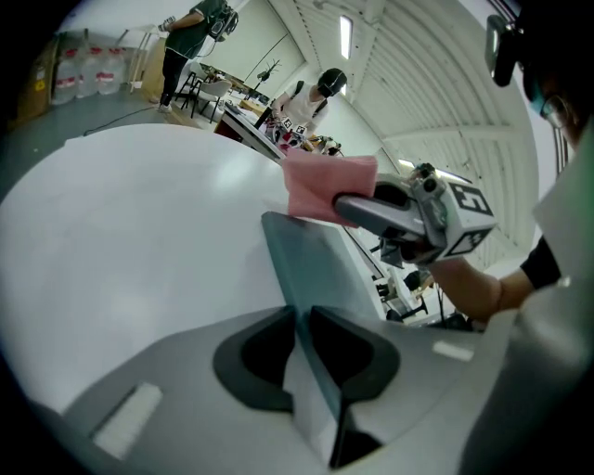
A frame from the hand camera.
What's the range from the camera to the spot at pixel (220, 126)? In centimetres, please.
=> 84.6
What's the range from the camera to the spot at pixel (213, 277)? In centimetres, please.
=> 8.5
What's the range from the camera to the spot at pixel (221, 120)? In centimetres, please.
=> 80.1
What's the range from the camera to the spot at pixel (392, 294)? In centimetres, please.
=> 148.7
What's the range from the camera to the spot at pixel (355, 151)? In centimetres, please.
=> 476.5
What's the range from the camera to the spot at pixel (194, 292)? In centimetres, please.
=> 7.2
